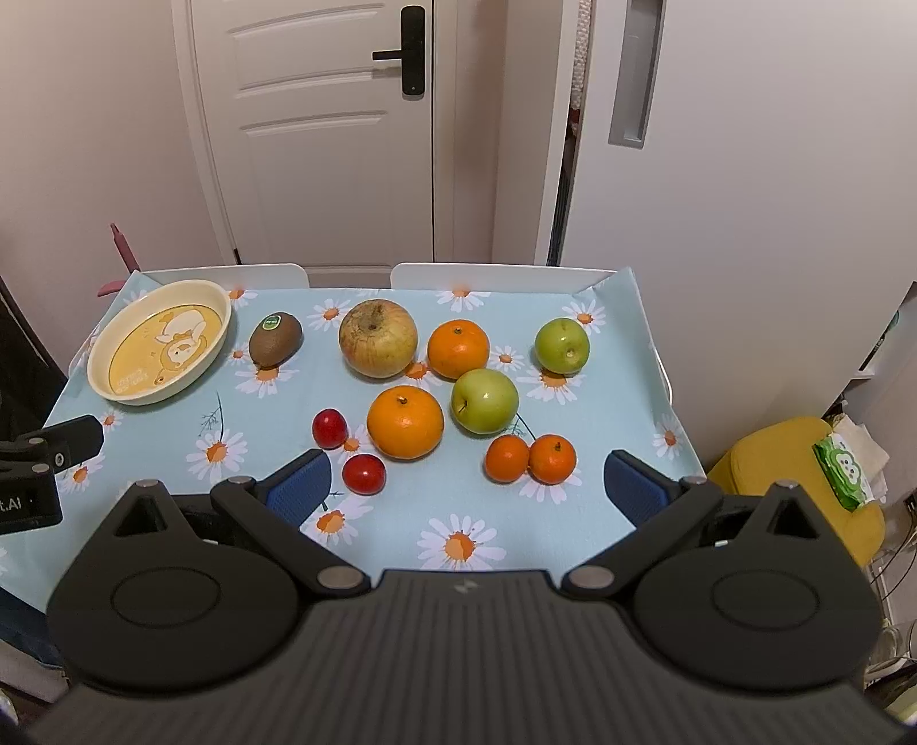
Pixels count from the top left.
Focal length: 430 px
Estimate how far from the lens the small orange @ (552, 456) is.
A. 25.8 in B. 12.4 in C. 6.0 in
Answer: B
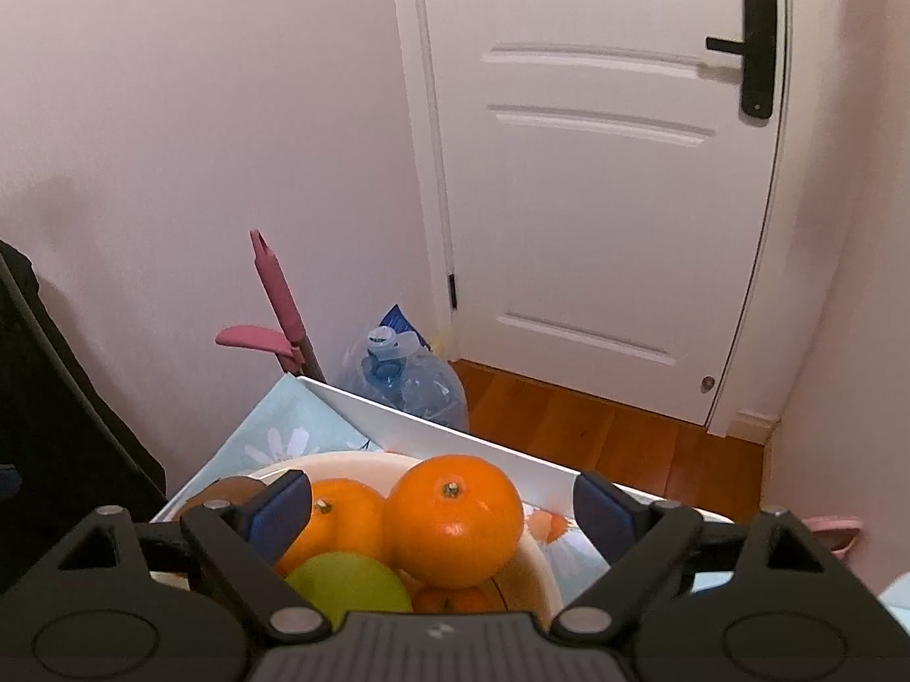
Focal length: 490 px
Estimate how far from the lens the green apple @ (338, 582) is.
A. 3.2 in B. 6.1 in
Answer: B
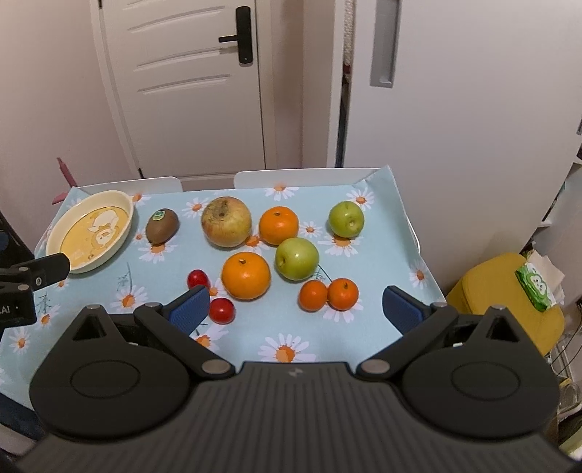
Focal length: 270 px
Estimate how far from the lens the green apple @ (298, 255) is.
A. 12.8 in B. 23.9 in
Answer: A
